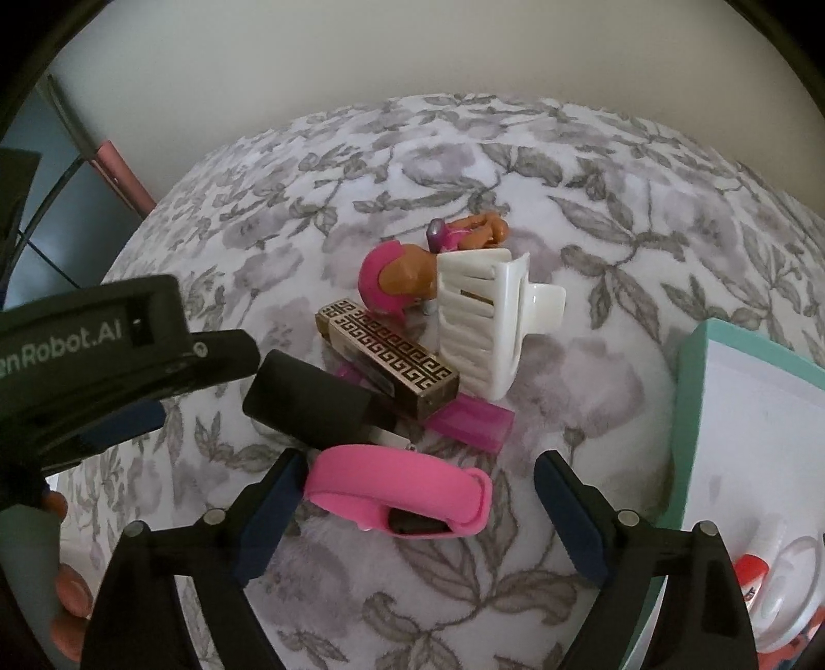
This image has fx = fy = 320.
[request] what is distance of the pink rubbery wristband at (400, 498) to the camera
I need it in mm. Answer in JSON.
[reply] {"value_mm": 84}
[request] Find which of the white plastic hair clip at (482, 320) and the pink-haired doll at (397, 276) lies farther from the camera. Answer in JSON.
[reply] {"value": "pink-haired doll"}
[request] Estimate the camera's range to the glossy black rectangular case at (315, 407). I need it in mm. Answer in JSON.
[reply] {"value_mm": 108}
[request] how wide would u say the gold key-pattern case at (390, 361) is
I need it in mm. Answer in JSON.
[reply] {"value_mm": 23}
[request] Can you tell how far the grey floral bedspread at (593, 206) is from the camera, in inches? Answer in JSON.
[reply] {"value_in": 6.4}
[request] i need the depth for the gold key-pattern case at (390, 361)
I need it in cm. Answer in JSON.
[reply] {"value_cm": 12.2}
